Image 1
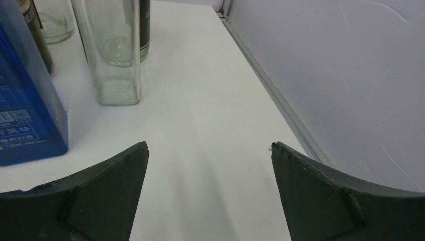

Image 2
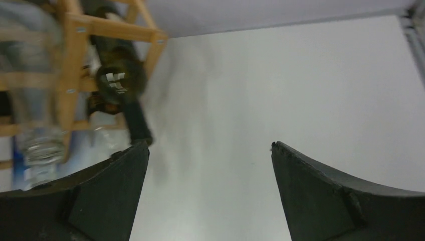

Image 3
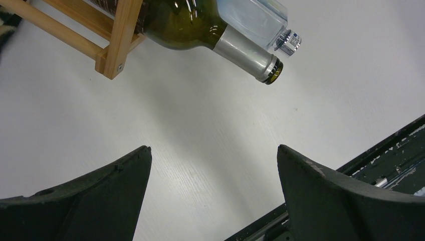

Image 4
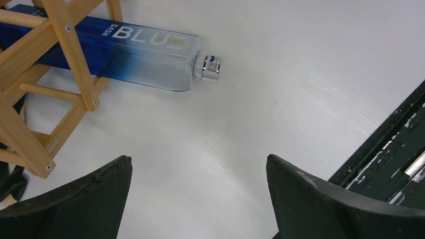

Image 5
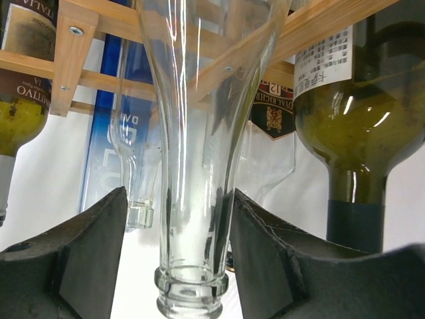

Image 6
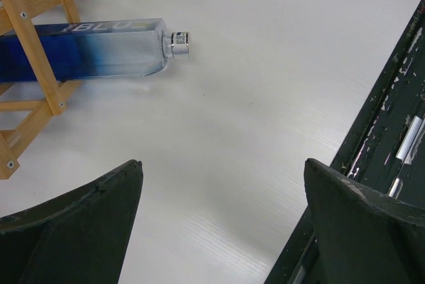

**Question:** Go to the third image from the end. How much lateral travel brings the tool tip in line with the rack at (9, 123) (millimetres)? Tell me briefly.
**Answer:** For the rack at (9, 123): 163 millimetres left.

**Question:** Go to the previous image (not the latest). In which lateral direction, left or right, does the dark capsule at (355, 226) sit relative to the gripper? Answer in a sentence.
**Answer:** It's right for the dark capsule at (355, 226).

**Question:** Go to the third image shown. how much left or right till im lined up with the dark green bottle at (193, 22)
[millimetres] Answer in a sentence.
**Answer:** That's 17 millimetres left.

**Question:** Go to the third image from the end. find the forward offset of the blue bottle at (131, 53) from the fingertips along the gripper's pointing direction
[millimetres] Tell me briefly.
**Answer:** 174 millimetres along the approach axis.

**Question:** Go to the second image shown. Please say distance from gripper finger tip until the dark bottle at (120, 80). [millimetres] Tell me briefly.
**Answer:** Approximately 202 millimetres.

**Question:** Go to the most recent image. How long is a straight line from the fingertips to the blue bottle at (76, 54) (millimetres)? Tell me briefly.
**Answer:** roughly 290 millimetres

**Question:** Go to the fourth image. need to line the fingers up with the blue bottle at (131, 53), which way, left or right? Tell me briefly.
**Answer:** Left, I think.

